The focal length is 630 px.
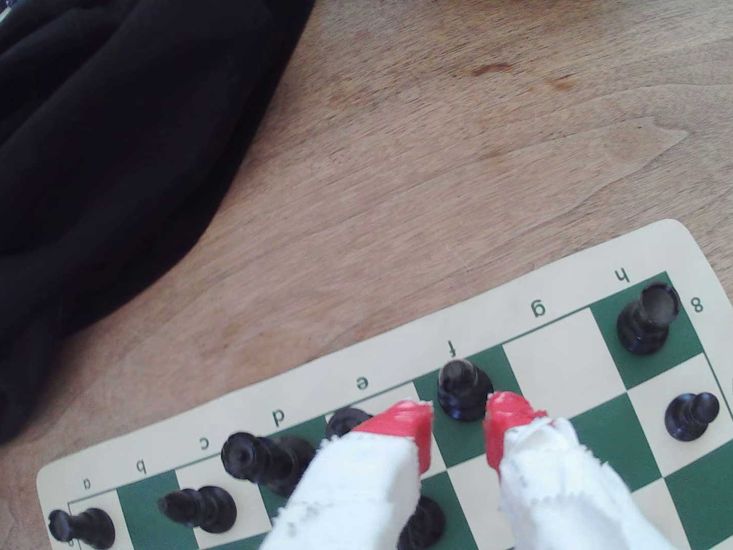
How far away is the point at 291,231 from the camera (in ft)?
0.91

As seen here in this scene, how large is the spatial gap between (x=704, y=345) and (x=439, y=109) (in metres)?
0.16

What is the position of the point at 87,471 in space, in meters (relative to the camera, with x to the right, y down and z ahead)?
(-0.139, 0.094, 0.260)

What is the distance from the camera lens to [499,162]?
10.52 inches

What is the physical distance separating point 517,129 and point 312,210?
3.89 inches

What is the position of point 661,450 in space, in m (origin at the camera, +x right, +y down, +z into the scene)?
(0.110, 0.067, 0.208)

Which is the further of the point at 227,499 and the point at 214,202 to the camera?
the point at 214,202

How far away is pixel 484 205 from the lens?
0.26 m

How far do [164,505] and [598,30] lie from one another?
29.7 centimetres

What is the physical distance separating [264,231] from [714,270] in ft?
0.65

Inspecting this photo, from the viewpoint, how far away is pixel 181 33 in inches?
9.89

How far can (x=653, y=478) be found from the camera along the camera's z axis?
8.05 inches

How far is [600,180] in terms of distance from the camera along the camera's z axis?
0.25m

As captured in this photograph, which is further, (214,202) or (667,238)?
(214,202)

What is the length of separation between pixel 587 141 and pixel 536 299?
79 mm

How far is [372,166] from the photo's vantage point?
11.03 inches

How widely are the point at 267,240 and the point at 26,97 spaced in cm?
15.3

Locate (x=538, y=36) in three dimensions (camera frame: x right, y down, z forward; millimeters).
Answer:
(84, -122, 288)

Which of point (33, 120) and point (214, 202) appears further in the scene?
point (214, 202)

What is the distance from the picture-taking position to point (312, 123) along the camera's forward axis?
0.30 metres

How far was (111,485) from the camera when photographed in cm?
25.4
